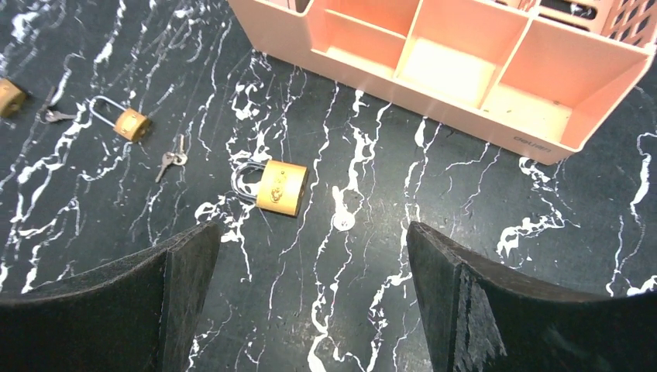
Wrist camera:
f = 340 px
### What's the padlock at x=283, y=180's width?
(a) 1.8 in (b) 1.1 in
(a)

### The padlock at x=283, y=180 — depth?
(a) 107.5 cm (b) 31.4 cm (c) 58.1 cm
(b)

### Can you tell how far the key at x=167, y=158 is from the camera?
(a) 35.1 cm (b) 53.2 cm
(a)

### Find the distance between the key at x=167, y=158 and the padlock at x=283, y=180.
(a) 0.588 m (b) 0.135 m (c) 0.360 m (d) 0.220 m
(b)

